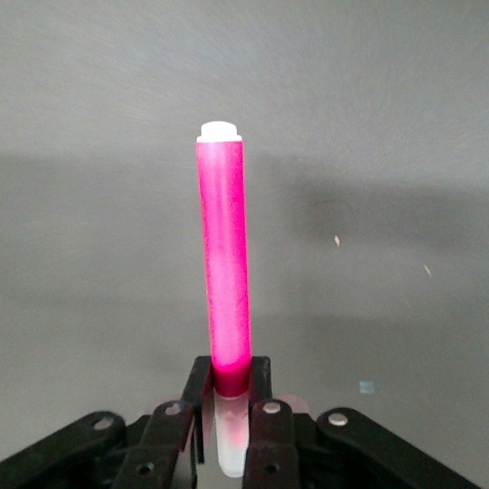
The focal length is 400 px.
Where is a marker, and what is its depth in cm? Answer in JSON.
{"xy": [219, 148], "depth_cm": 12.4}
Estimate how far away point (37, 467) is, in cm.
9.4
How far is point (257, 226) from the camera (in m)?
0.221
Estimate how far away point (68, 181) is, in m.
0.221
